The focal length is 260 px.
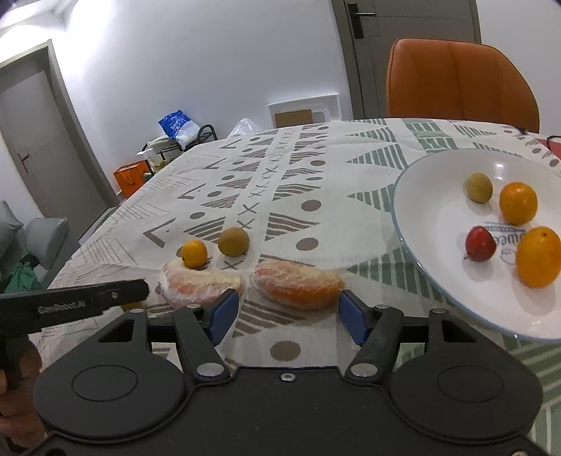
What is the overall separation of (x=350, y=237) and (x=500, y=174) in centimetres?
16.7

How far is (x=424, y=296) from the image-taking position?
0.149 metres

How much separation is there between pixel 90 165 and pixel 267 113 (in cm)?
188.2

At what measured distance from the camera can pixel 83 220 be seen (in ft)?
6.667

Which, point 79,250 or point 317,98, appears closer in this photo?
point 79,250

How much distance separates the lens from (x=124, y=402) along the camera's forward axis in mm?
39

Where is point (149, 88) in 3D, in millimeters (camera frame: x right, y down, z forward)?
(-1091, -1127, 1627)

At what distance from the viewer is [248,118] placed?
165.3 cm

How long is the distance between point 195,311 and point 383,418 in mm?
77

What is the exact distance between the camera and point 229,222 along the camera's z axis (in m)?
0.253

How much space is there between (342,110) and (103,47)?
2.081m

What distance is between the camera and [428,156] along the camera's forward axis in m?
0.207

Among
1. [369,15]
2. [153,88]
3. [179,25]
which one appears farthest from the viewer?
[153,88]

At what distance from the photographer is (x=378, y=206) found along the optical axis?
0.737 ft

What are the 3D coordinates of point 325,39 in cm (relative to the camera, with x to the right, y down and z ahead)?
(21.7, -111.4, 120.5)

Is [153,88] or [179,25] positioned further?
[153,88]

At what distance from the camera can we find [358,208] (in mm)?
227

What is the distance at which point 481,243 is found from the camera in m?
0.139

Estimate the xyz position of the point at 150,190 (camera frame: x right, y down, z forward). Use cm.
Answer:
(-23.6, -7.1, 40.1)

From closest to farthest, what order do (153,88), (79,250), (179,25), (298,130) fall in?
(79,250) < (298,130) < (179,25) < (153,88)

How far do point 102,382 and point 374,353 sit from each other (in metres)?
0.071

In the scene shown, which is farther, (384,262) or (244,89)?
(244,89)

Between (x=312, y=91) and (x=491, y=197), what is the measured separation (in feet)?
4.964
